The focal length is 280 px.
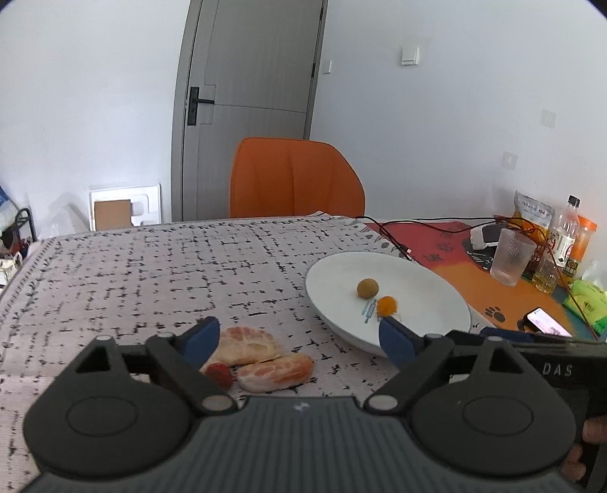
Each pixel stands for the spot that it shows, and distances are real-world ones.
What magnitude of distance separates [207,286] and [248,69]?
62.53 inches

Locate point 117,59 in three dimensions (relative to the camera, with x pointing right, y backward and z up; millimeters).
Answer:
(-1034, -1047, 1091)

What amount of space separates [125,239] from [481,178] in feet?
3.288

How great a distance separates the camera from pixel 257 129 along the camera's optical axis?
5.327ft

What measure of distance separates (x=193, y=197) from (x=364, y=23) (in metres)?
1.442

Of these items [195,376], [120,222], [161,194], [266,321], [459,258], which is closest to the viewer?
[195,376]

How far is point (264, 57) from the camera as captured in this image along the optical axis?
1.418 meters

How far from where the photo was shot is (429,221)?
2.506ft

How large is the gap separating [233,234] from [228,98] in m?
1.352

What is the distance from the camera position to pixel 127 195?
1419 millimetres

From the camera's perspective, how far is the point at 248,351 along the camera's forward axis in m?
0.241

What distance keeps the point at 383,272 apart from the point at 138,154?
157.4 centimetres

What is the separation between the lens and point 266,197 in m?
0.801

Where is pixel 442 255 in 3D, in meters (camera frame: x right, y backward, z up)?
(0.304, -0.554, -0.005)

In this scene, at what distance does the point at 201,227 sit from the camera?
1.657 ft

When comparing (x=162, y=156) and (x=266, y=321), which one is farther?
(x=162, y=156)

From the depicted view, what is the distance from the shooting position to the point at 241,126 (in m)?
1.571

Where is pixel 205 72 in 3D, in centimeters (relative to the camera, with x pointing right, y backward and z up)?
(-55.2, -131.9, 104.4)

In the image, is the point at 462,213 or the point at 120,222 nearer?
the point at 462,213

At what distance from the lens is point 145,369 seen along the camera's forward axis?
0.265ft

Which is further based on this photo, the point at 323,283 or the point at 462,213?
the point at 462,213

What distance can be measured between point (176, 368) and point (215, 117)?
1.700 metres

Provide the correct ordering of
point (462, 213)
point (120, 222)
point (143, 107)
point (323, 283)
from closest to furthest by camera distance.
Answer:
point (323, 283) → point (462, 213) → point (143, 107) → point (120, 222)
